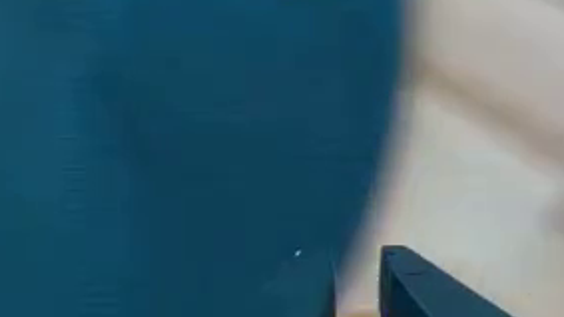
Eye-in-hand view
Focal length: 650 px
Work out how far point (42, 194) is from the camera's viewpoint. Report lengths in m. -> The scene depth at point (42, 194) is 0.348 m.
Work out how far point (339, 244) is from the camera's viewpoint. Report lengths in m. -> The scene depth at point (339, 244) is 0.231 m.
Work out how far point (232, 122) is from the camera's viewpoint. Report lengths in m. -> The scene depth at point (232, 122) is 0.268 m.
Work out how far point (529, 130) is from the camera's viewpoint. Report lengths in m. -> The scene depth at point (529, 130) is 0.194 m.
Work out how far point (178, 248) is from the camera's viewpoint. Report lengths in m. -> The scene depth at point (178, 248) is 0.282 m.
Work out how far point (144, 104) is from the camera's viewpoint. Report lengths in m. -> The scene depth at point (144, 104) is 0.302 m.
How far is point (535, 32) from where the picture was taken? Report lengths in m. -> Point (535, 32) appears at a camera distance of 0.195 m.
